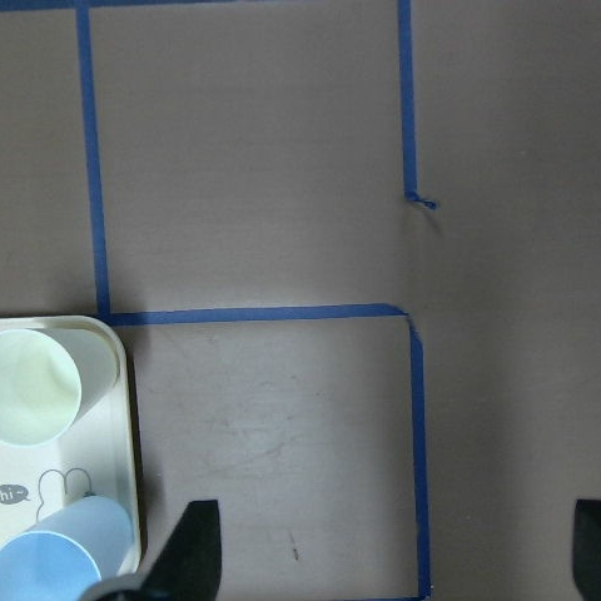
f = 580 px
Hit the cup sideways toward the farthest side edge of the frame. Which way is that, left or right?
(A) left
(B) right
(B)
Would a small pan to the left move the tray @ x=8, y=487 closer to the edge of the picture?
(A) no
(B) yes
(A)
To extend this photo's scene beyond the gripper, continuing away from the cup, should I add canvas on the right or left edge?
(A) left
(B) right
(B)
